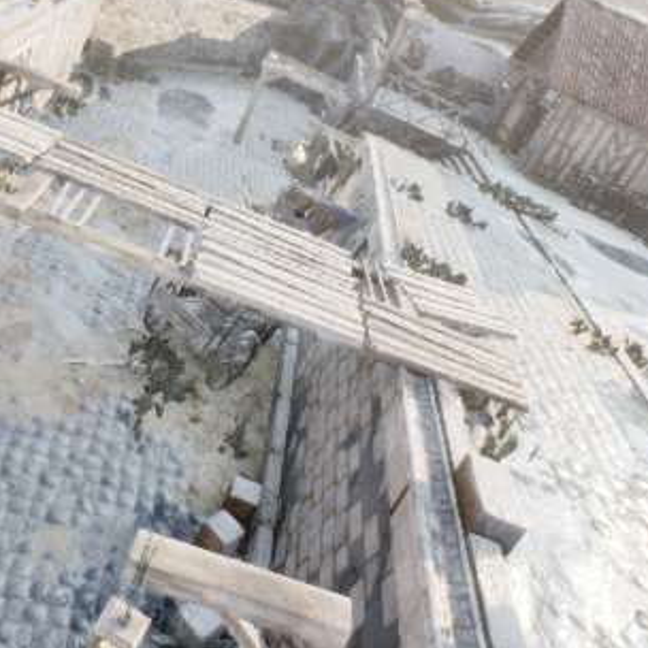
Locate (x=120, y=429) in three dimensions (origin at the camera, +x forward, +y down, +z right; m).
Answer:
(9.92, 1.47, -2.98)

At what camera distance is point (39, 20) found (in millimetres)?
13461

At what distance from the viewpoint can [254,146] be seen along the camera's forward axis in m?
24.3

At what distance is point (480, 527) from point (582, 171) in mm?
19476

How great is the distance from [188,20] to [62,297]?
65.7 ft

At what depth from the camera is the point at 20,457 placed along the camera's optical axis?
871cm

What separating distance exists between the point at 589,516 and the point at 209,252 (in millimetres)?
4812

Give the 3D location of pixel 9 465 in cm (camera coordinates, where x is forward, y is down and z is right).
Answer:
(853, 173, -397)

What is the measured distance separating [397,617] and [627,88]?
879 inches

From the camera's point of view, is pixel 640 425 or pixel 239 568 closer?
pixel 239 568

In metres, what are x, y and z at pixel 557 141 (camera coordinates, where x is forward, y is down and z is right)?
(23.33, -6.33, 7.87)

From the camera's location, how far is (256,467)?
35.0ft

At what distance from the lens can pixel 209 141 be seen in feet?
73.6

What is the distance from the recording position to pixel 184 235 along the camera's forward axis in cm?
1585

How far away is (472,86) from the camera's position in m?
28.5

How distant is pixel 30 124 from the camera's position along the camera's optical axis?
8.26 m

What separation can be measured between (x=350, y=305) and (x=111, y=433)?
408 cm

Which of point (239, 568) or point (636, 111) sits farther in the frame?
point (636, 111)

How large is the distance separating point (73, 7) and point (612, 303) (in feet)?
49.5

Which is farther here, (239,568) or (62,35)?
(62,35)

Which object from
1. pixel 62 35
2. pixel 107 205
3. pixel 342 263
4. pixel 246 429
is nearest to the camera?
pixel 342 263

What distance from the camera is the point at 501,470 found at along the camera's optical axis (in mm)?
6477

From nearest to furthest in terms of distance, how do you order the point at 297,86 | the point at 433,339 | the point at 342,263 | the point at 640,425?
1. the point at 433,339
2. the point at 342,263
3. the point at 640,425
4. the point at 297,86
